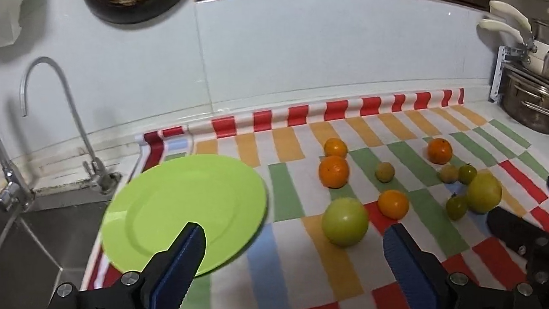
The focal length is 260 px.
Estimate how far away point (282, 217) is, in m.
0.290
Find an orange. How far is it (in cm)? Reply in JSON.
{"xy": [333, 169], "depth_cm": 31.3}
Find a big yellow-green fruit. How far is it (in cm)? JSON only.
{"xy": [485, 190], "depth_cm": 24.4}
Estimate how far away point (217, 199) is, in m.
0.311
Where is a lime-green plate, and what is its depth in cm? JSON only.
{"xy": [216, 192], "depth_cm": 32.2}
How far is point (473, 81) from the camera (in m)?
0.541
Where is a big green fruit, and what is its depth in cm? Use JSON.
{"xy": [344, 224], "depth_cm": 23.7}
